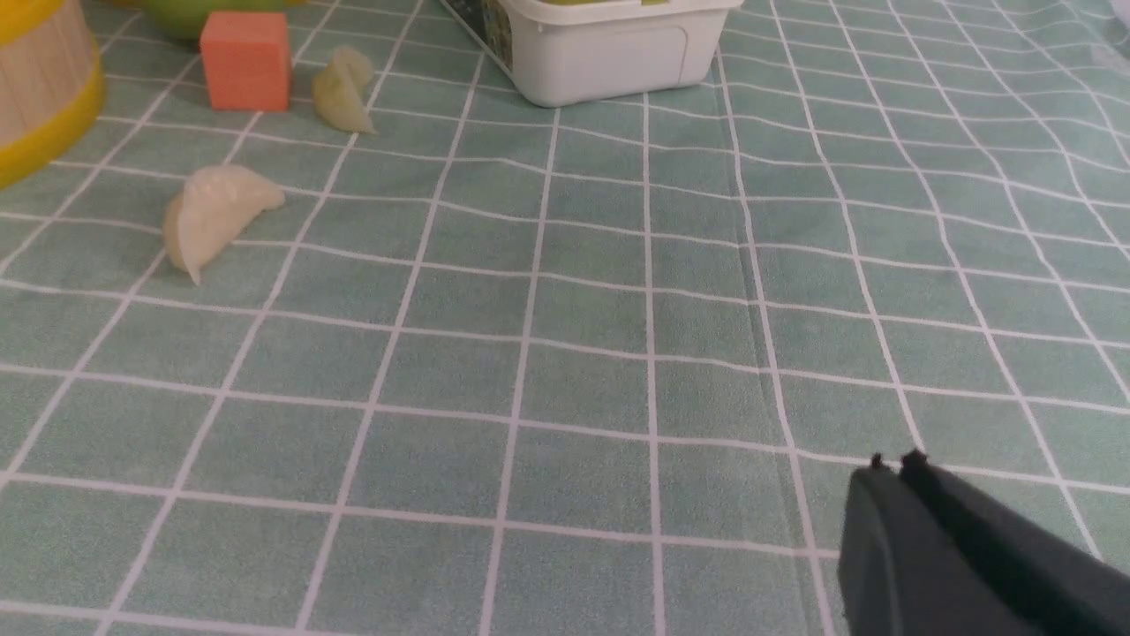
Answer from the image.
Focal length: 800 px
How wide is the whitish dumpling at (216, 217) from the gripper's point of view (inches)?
It's about 1.1 inches across.
